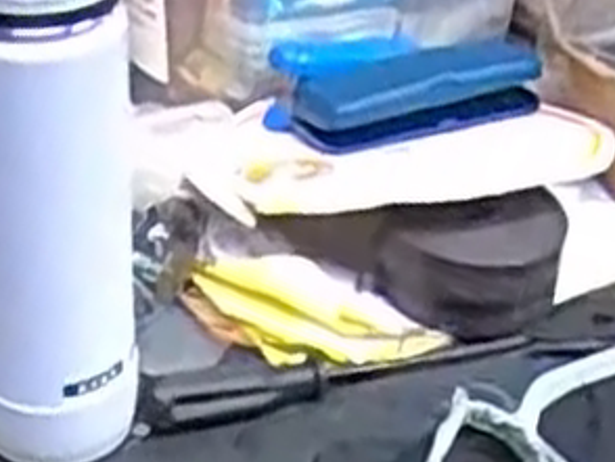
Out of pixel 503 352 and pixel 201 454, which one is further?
pixel 503 352

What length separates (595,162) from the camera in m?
0.799

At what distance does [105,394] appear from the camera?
0.645 meters

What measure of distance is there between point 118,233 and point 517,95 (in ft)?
1.156

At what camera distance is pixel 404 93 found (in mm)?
845

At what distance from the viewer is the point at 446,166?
0.830 metres

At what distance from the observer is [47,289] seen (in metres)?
0.609

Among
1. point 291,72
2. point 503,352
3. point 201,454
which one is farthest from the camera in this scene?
point 291,72

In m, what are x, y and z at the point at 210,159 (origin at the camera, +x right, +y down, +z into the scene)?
(-0.058, -0.042, 0.831)

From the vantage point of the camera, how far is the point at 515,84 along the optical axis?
34.17 inches

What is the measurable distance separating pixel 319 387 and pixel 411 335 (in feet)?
0.205

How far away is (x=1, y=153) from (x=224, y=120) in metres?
0.272

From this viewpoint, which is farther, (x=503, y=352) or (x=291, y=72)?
(x=291, y=72)

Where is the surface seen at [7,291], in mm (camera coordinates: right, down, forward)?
(-130, 26, 611)

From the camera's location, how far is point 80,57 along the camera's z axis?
21.52 inches

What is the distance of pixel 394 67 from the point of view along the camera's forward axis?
0.867 meters

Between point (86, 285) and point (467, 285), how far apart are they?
210 mm

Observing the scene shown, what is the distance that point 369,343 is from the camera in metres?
0.720

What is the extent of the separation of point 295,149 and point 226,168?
0.176 ft

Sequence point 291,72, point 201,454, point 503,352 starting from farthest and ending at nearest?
point 291,72 → point 503,352 → point 201,454

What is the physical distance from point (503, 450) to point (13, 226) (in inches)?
8.68

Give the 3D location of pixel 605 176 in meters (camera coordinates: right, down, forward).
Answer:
(0.176, -0.032, 0.836)
